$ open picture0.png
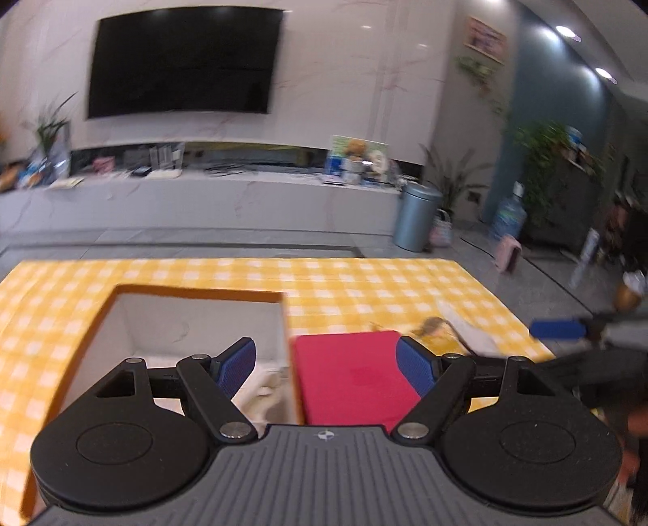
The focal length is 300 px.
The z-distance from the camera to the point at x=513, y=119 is 2.01 m.
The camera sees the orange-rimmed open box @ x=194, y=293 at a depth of 0.32 m.
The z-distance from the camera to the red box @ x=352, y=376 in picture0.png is 0.25 m.
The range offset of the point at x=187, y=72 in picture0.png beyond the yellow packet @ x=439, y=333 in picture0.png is 0.89 m.
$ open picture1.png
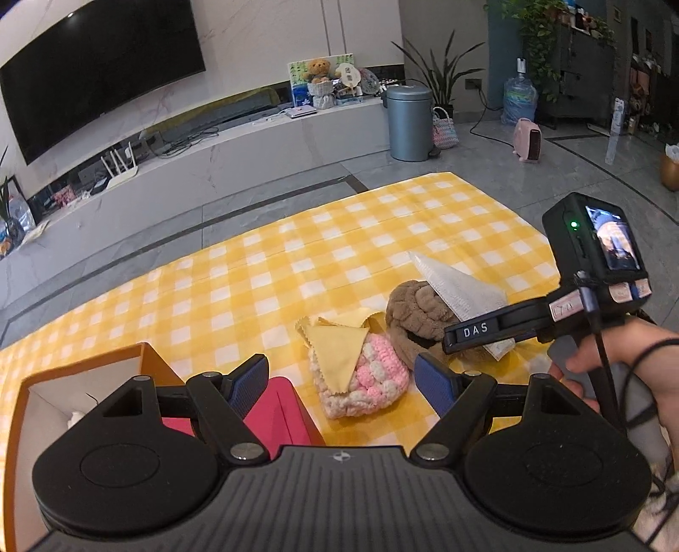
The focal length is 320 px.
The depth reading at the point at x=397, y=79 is 1.66 m.
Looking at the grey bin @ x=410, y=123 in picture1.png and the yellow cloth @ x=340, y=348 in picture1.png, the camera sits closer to the yellow cloth.
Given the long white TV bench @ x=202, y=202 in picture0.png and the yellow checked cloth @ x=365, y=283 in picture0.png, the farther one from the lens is the long white TV bench.
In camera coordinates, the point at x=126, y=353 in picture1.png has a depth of 0.23 m.
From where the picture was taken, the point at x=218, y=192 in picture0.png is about 1.60 m away.
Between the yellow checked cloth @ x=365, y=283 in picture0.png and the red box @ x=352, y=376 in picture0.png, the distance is 0.37 m.
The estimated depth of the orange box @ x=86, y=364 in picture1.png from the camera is 0.22 m.
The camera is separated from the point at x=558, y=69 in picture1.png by 1.58 m.
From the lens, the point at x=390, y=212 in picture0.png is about 1.90 m away.
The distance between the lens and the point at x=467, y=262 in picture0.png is 1.85 m.
